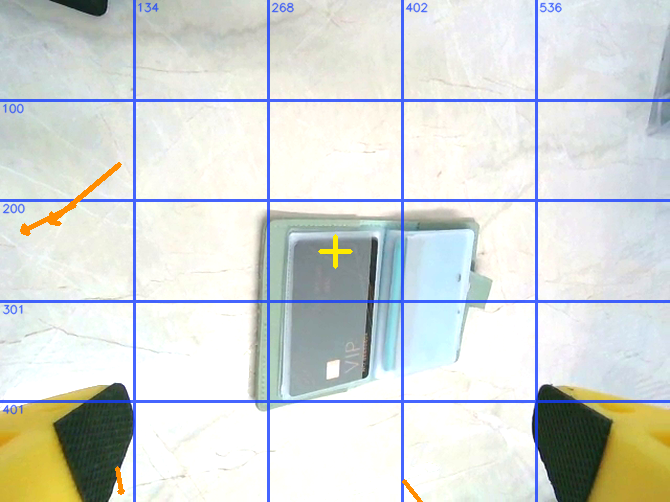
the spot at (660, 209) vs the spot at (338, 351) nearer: the spot at (338, 351)
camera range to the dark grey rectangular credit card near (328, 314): 0.23 metres
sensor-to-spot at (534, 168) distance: 0.31 metres
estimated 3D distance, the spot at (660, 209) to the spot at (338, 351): 0.41 metres
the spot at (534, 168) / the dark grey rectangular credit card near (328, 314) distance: 0.20 metres
